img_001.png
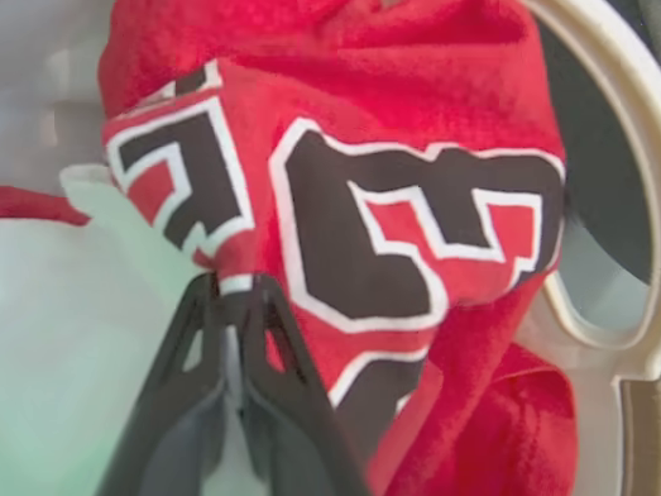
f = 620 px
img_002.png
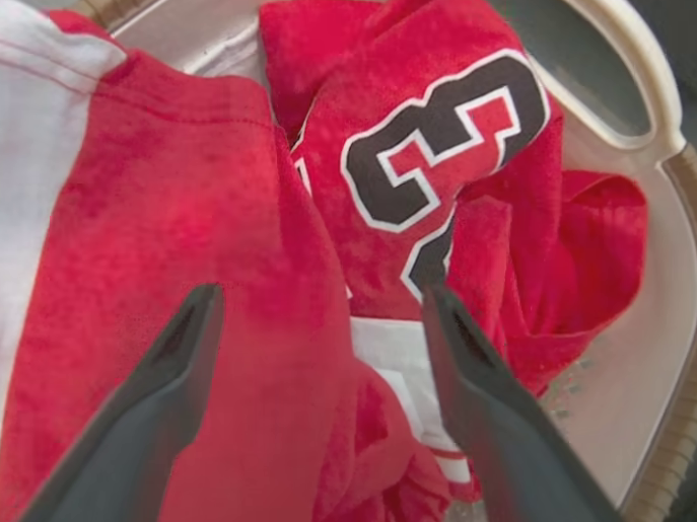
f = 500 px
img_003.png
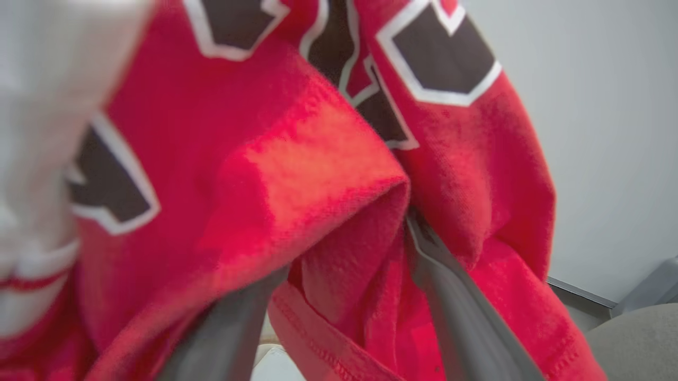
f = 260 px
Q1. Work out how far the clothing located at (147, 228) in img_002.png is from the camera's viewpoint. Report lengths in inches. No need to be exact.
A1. around 6 inches

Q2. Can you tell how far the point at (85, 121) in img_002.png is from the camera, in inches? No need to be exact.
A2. around 5 inches

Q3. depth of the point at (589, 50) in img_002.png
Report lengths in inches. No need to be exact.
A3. around 8 inches

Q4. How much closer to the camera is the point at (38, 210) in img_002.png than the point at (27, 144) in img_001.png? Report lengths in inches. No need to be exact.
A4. 1 inch

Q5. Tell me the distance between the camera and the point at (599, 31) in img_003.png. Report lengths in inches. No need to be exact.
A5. around 14 inches

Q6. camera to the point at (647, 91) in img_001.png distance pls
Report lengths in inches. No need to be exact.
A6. around 6 inches

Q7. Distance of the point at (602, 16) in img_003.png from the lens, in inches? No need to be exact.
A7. around 14 inches

